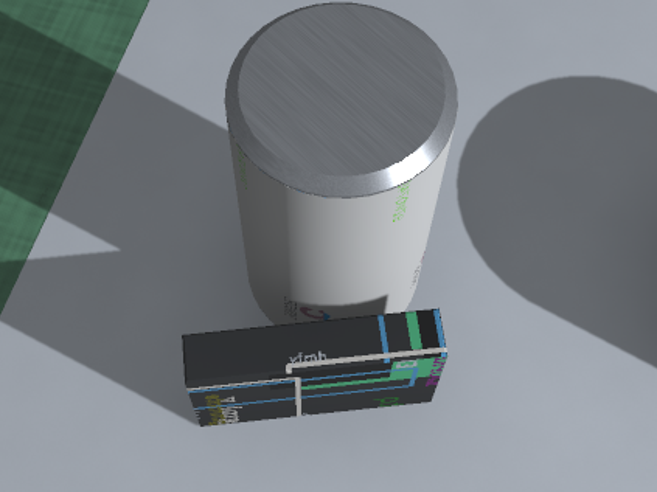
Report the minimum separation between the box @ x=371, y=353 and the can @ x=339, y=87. About 7 millimeters
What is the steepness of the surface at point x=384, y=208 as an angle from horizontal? About 90 deg
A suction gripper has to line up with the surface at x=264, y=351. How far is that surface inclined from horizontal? About 0 deg
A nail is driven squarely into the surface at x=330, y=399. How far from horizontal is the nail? About 0 deg
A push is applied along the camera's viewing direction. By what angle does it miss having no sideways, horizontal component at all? About 26 deg
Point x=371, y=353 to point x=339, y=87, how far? About 89 millimeters
